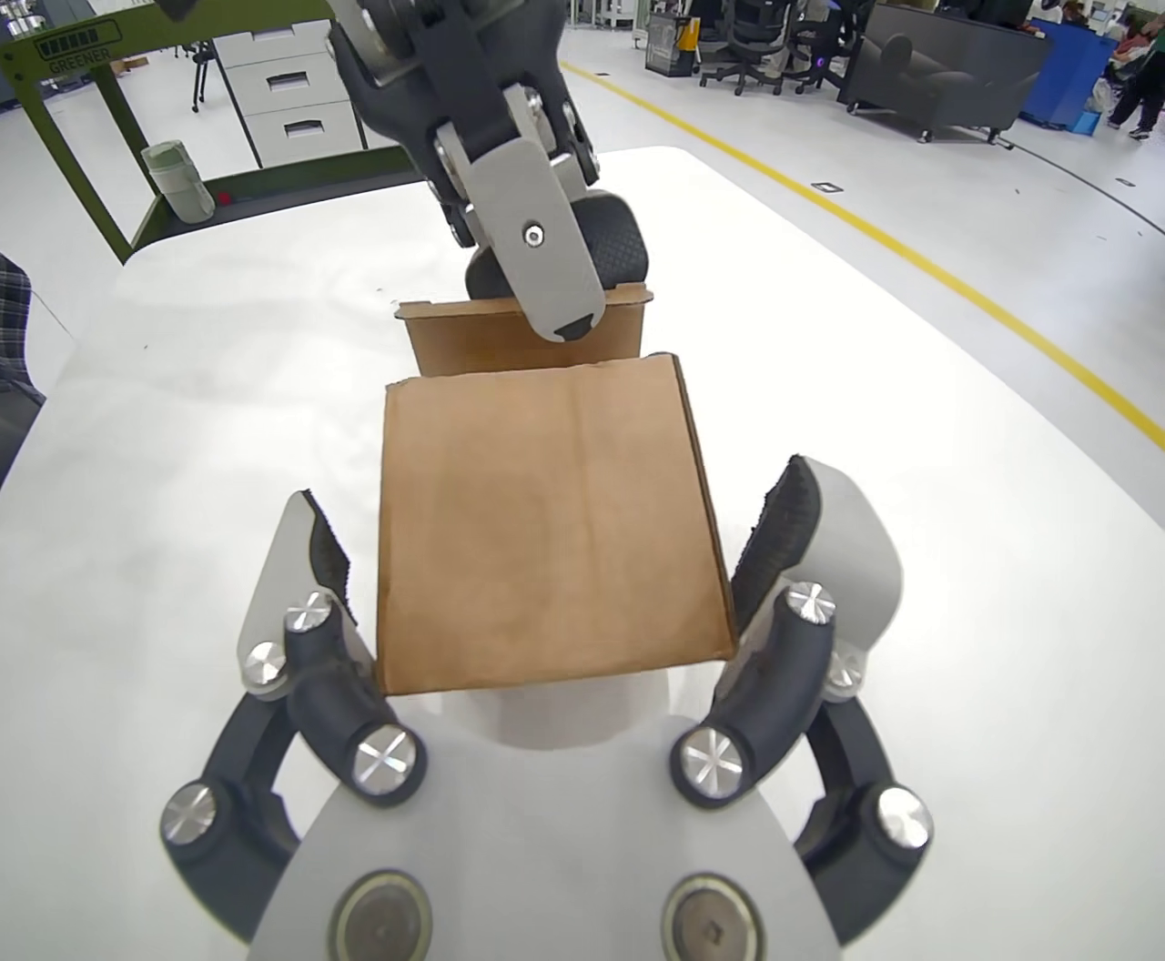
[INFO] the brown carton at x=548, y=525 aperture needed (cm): 7.7
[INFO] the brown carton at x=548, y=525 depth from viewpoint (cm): 10.1
